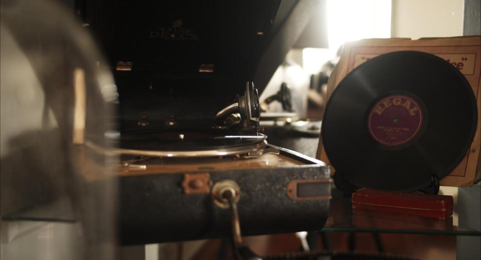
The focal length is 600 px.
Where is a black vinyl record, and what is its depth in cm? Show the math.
Position in the image: (399, 121)
Endpoints: (327, 153), (471, 89)
Span in pixels = sqrt((471 - 327)^2 + (153 - 89)^2) = 158 px
Physical span: about 25.4 cm
Depth = focal length * physical span / span in pixels = 600 * 25.4 / 158 = 96.5 cm
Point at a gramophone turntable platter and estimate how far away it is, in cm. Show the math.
Position in the image: (188, 143)
Endpoints: (118, 143), (266, 141)
Span in pixels = sqrt((266 - 118)^2 + (143 - 141)^2) = 148 px
Physical span: about 21.5 cm
Depth = focal length * physical span / span in pixels = 600 * 21.5 / 148 = 87.2 cm
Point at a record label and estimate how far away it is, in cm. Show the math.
Position in the image: (395, 120)
Endpoints: (370, 133), (420, 106)
Span in pixels = sqrt((420 - 370)^2 + (133 - 106)^2) = 57 px
Physical span: about 9.2 cm
Depth = focal length * physical span / span in pixels = 600 * 9.2 / 57 = 96.8 cm
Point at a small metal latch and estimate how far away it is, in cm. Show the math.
Position in the image: (197, 183)
Endpoints: (182, 184), (211, 182)
Span in pixels = sqrt((211 - 182)^2 + (184 - 182)^2) = 29 px
Physical span: about 3.6 cm
Depth = focal length * physical span / span in pixels = 600 * 3.6 / 29 = 74.5 cm
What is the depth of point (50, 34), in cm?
66.3
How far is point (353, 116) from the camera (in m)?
0.99
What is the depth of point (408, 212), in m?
0.88
